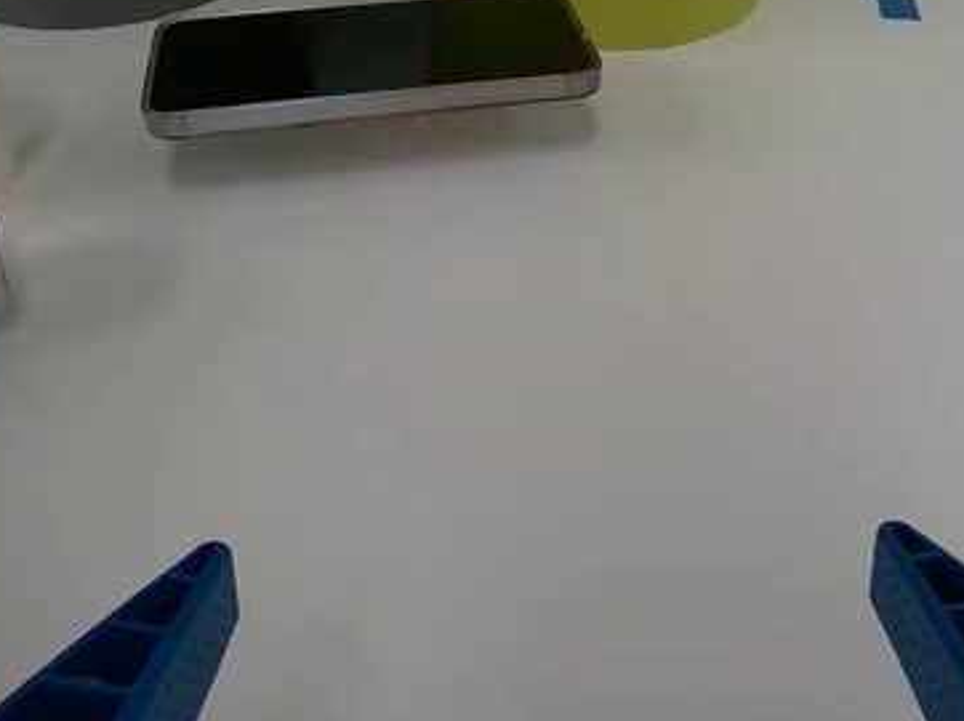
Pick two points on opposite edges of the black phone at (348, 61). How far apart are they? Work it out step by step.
True size ≈ 16.1 cm
Opposite edges: (144, 83), (586, 36)
Size in pixels = sqrt((586 - 144)^2 + (83 - 36)^2) = 444 px
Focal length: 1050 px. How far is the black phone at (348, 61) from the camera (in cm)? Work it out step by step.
Distance = focal length * true size / size in pixels = 1050 * 16.1 / 444 = 38.1 cm
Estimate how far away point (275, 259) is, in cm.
34.8
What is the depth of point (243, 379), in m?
0.302
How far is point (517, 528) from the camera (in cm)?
26.0
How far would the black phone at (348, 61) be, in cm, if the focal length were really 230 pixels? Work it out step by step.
Distance = focal length * true size / size in pixels = 230 * 16.1 / 444 = 8.3 cm
